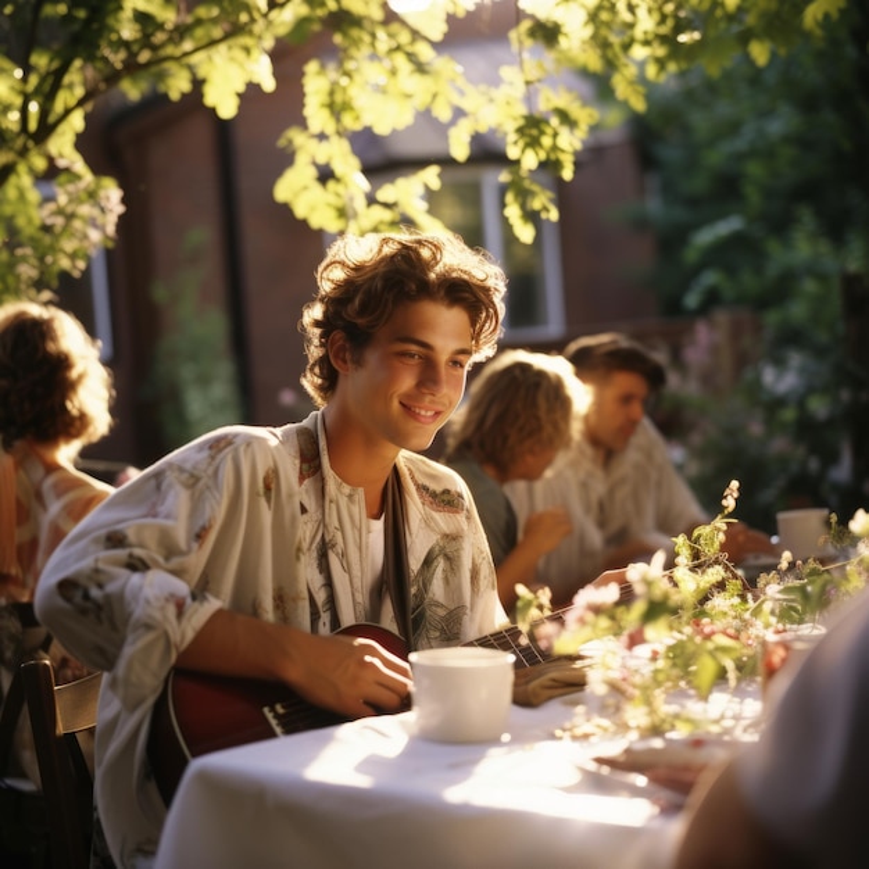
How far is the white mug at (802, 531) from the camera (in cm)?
424.6
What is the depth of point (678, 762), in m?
1.77
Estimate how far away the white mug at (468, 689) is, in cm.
204.1
